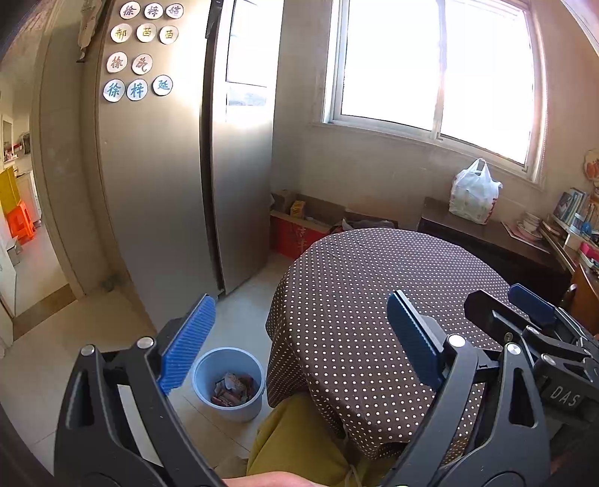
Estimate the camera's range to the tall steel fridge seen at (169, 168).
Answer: 69.3 centimeters
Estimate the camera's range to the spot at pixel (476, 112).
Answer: 96.4 centimeters
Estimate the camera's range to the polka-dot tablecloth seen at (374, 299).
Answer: 36.7 centimeters
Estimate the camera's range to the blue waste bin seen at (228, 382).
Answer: 67.8 centimeters
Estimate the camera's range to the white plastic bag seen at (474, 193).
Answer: 89.6 centimeters
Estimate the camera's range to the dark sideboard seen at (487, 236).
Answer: 81.2 centimeters
